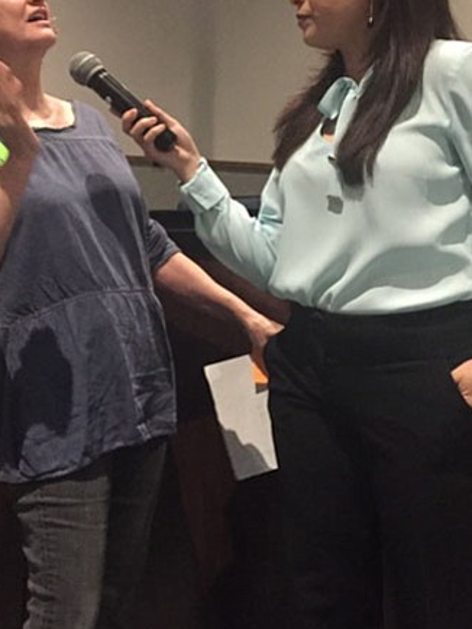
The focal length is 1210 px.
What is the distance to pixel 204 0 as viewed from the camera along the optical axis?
4.85m

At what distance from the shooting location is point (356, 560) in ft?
4.84

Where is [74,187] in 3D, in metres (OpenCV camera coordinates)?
(-0.21, -0.17, 1.56)

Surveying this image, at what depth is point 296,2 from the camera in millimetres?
1449

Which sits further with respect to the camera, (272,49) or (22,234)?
(272,49)

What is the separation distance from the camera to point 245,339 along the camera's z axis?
1951mm

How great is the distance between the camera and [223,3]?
4.81 m

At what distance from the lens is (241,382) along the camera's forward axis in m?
1.75

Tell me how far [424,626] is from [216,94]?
143 inches

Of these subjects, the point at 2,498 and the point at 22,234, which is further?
the point at 2,498

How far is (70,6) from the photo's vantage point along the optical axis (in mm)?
5201

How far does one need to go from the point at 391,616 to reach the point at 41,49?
3.10ft

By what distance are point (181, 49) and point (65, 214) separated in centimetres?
353

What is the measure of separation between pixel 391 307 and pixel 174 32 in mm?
3777

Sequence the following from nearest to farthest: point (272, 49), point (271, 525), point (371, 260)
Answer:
point (371, 260), point (271, 525), point (272, 49)

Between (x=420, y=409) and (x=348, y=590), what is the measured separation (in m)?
0.26

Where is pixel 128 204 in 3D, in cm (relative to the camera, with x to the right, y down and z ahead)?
(-15, -15, 164)

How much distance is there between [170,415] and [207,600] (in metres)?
0.49

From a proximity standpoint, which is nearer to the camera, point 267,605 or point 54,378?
point 54,378

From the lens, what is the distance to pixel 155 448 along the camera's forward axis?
64.6 inches

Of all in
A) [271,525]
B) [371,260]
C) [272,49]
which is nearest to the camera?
[371,260]

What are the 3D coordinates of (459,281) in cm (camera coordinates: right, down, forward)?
(25, -4, 138)

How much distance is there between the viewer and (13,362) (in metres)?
1.54
